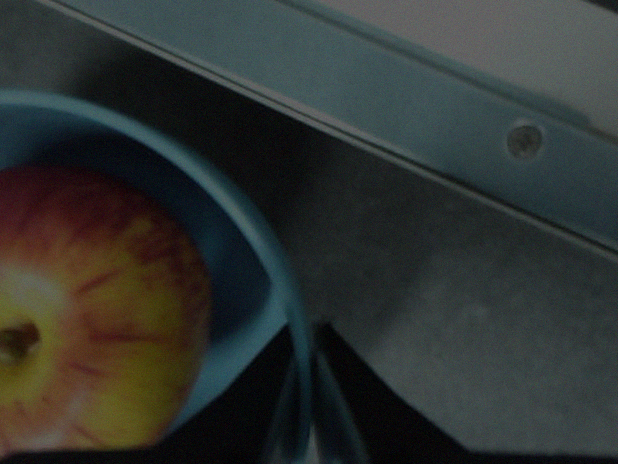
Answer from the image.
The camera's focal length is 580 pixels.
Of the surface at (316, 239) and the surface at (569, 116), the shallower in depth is the surface at (569, 116).
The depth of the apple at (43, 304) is 114 mm.
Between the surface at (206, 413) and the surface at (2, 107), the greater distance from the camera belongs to the surface at (2, 107).
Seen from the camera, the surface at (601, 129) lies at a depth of 105 mm.
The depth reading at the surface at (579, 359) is 154 mm.
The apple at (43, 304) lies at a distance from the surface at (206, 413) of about 47 mm.
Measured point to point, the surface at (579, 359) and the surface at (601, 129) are 74 mm apart.
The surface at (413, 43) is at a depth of 109 mm.
